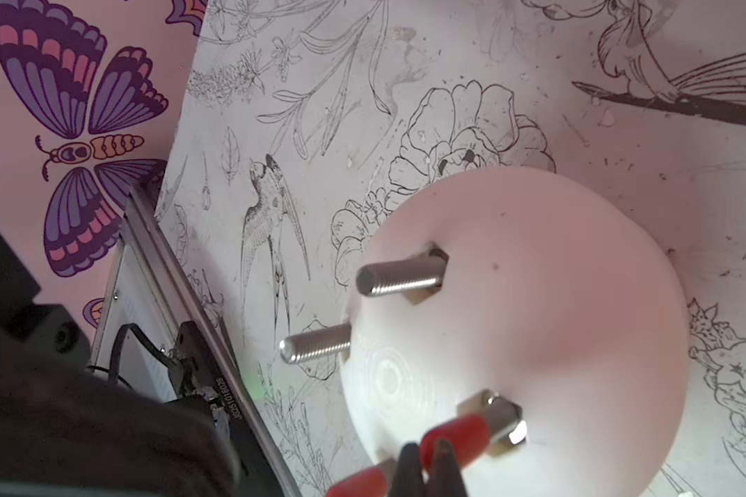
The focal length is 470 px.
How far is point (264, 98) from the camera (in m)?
0.394
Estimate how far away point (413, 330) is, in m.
0.127
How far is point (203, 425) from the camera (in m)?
0.068
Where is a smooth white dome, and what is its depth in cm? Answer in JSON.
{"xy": [562, 314], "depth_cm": 11.9}
